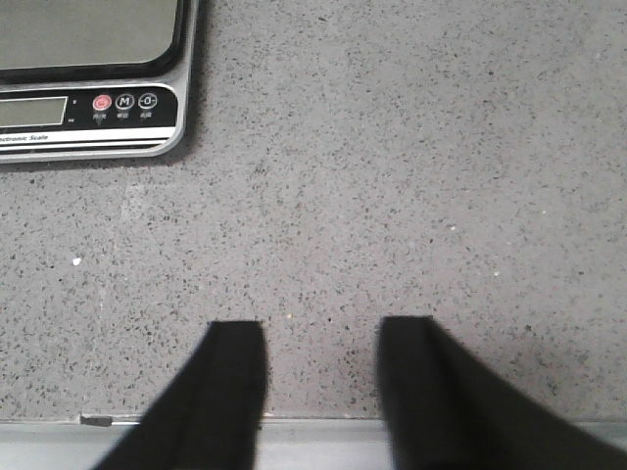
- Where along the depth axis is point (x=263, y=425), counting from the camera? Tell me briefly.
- Around 24.3 cm.
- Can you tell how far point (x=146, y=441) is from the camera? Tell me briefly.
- Close to 7.3 cm.
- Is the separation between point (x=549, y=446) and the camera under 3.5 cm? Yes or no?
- No
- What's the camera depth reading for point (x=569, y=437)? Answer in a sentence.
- That's 7.1 cm.
